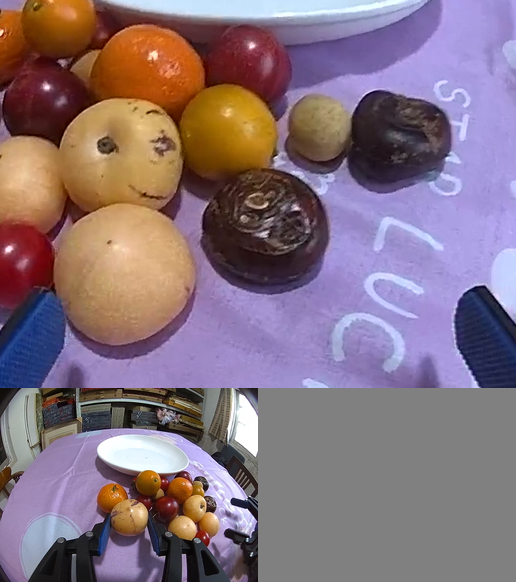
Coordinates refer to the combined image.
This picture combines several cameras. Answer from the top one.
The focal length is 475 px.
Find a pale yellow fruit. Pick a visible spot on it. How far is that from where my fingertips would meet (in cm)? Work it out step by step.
Where the fingertips would meet: pixel (262, 290), depth: about 12.9 cm
Pale yellow fruit: pixel (124, 274), depth: about 13.1 cm
Ahead = object depth - fingertip depth = 13.1 - 12.9 = 0.2 cm
Right of the fingertips: about -4.0 cm
Down from the fingertips: about -0.3 cm
Distance = sqrt(ahead^2 + right^2 + down^2) = sqrt(0.2^2 + (-4.0)^2 + (-0.3)^2) = 4.0 cm
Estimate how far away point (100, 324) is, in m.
0.131
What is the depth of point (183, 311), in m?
0.154
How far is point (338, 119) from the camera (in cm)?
18.7
